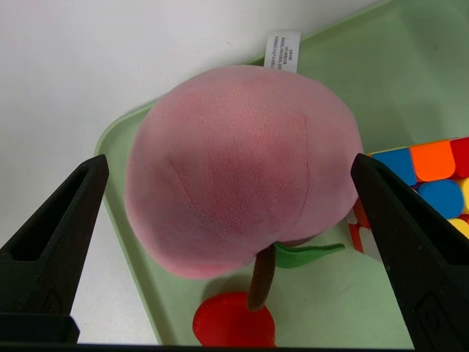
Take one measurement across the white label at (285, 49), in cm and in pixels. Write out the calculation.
True size ≈ 2.1 cm
Opposite edges: (265, 47), (299, 52)
Apparent size = √((299 − 265)² + (52 − 47)²) = 34 px
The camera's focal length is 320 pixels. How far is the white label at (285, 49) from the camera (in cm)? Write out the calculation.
Distance = focal length × true size / apparent size = 320 × 2.1 / 34 = 19.8 cm
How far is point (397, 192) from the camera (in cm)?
9.6
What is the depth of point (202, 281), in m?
0.21
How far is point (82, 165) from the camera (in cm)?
10.9
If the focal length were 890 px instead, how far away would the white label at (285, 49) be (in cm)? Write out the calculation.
Distance = focal length × true size / apparent size = 890 × 2.1 / 34 = 55.0 cm
